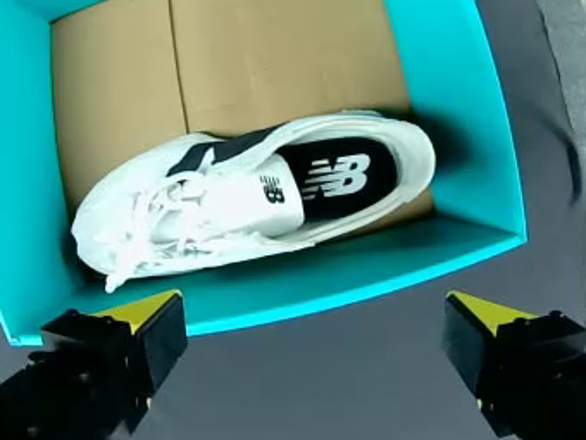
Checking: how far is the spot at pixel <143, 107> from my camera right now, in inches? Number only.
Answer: 12.1
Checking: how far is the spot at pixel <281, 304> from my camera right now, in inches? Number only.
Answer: 8.0
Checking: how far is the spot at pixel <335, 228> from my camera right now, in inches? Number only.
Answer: 9.5
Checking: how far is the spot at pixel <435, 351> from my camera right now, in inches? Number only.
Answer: 14.1
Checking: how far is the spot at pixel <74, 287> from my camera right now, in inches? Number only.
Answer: 12.0
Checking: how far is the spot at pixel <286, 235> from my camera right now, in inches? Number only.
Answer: 9.8
